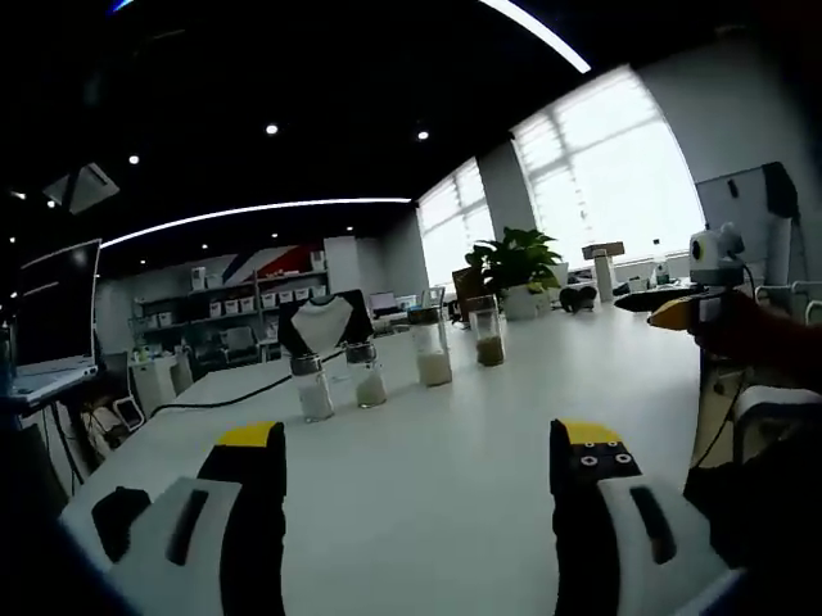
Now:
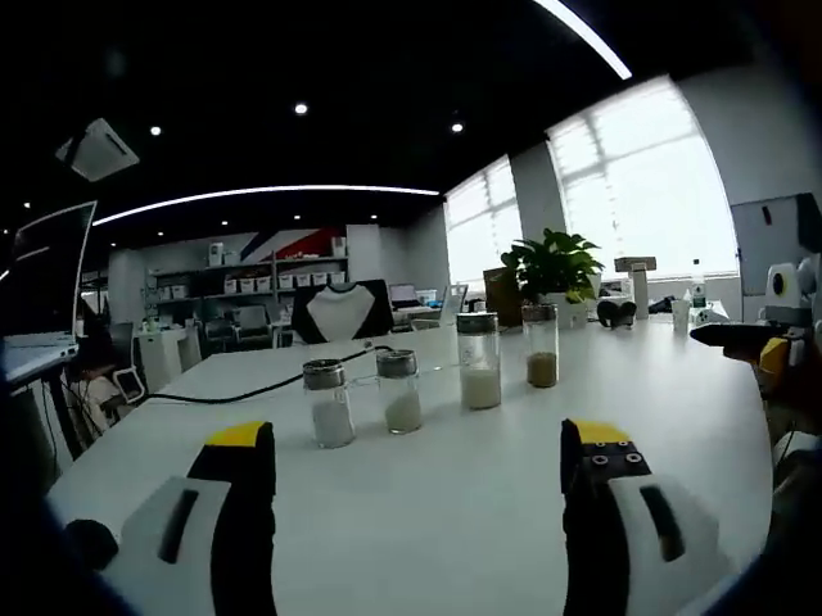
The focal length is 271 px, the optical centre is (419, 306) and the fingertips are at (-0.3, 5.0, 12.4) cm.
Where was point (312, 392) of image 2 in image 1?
[298, 377]
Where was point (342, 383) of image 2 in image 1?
[320, 369]
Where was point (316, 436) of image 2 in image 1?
[303, 413]
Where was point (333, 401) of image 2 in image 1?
[315, 385]
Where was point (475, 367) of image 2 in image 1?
[429, 352]
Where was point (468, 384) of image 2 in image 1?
[423, 366]
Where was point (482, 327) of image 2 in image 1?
[431, 318]
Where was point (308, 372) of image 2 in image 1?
[294, 363]
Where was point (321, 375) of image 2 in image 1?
[303, 363]
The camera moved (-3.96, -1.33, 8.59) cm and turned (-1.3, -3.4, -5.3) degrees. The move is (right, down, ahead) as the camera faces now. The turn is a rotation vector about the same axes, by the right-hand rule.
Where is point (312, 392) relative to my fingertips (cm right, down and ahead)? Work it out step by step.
Same point in image 1: (298, 377)
Lens distortion: small
With the camera's turn undone = (298, 377) rotated by (1.3, 3.4, 5.3) degrees = (312, 358)
Disparity in y = 358 - 392 = -34 px
Pixels from centre = 358 - 306 = 52 px
Depth = (focal length * move down - pixels from centre * move ahead) / disparity = (271 * (-1.33) - 52 * 8.59) / (-34) = (-360.43 - 446.68) / (-34) = -807.11 / (-34) = 23.7 cm
Right of the camera ~ -10.3 cm
Down from the camera ~ 8.3 cm
From the fingertips = (right, down, depth) - fingertips = (-10.3, 8.3, 23.7) - (-0.3, 5.0, 12.4) = (-10.0, 3.3, 11.3) cm
Between the fingers? no
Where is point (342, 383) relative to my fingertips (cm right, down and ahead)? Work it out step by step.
Same point in image 1: (320, 369)
Lens distortion: small
With the camera's turn undone = (320, 369) rotated by (1.3, 3.4, 5.3) degrees = (333, 353)
Disparity in y = 353 - 383 = -30 px
Pixels from centre = 353 - 306 = 47 px
Depth = (focal length * move down - pixels from centre * move ahead) / disparity = (271 * (-1.33) - 47 * 8.59) / (-30) = (-360.43 - 403.73) / (-30) = -764.16 / (-30) = 25.5 cm
Right of the camera ~ -7.7 cm
Down from the camera ~ 7.7 cm
From the fingertips = (right, down, depth) - fingertips = (-7.7, 7.7, 25.5) - (-0.3, 5.0, 12.4) = (-7.4, 2.7, 13.1) cm
Between the fingers? no
